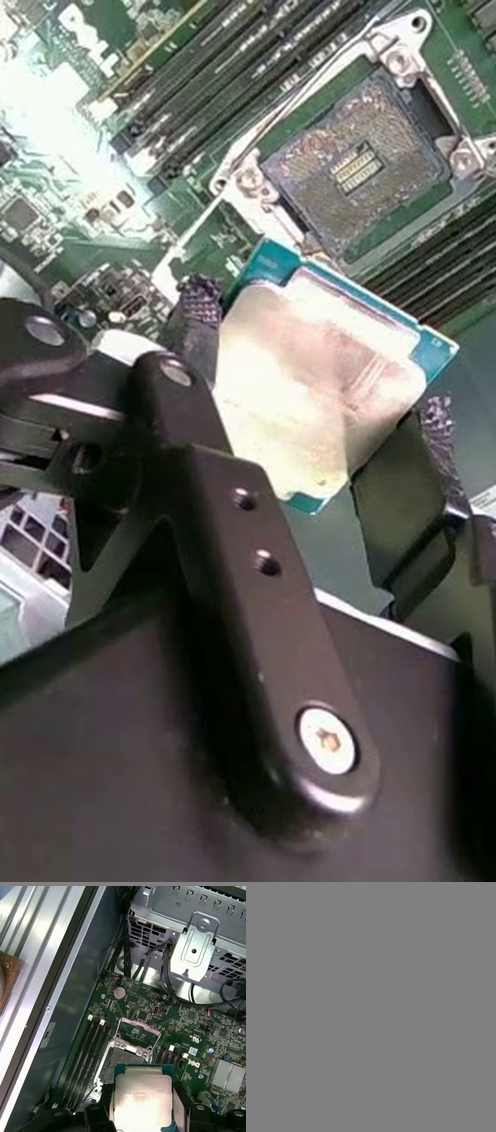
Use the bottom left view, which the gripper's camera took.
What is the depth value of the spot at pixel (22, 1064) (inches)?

Roughly 7 in.

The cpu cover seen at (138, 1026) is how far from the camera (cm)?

Roughly 33 cm.

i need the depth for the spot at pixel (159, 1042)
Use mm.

Roughly 327 mm.

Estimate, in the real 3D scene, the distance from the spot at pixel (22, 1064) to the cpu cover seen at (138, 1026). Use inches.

Roughly 7 in.

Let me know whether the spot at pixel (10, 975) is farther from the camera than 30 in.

No.

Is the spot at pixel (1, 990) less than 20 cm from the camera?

No.

